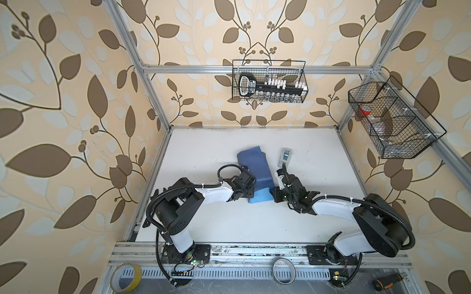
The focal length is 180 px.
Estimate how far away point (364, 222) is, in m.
0.45
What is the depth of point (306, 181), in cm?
97.7
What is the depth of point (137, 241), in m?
0.80
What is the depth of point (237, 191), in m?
0.68
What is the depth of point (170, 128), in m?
1.25
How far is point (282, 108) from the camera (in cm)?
114.4
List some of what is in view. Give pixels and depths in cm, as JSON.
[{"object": "grey ring on rail", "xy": [284, 271], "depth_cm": 72.2}]
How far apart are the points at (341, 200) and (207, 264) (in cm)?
57.3
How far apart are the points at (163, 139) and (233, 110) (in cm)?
52.2
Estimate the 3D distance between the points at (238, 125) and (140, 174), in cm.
66.3
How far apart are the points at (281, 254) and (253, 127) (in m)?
0.77
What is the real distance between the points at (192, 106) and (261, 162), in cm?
55.8
